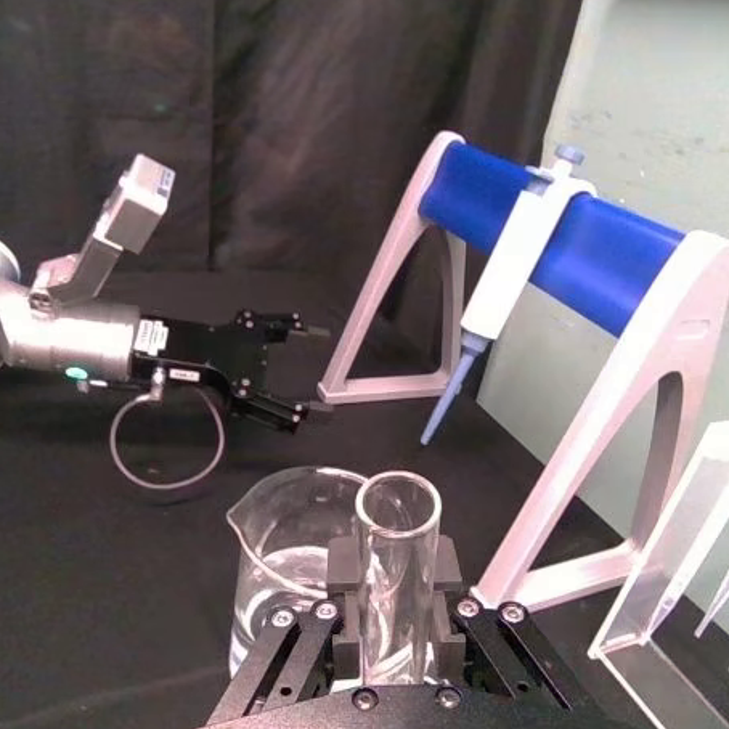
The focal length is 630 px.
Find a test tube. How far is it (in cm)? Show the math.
Pixel: (395, 503)
Edges: (362, 578), (434, 578)
Apparent size = 434 − 362 = 72 px
Actual size ≈ 1.6 cm
Depth = focal length × actual size / apparent size = 630 × 1.6 / 72 = 14.0 cm
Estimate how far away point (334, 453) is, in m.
0.580
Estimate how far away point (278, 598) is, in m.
0.293
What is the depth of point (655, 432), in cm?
42.8
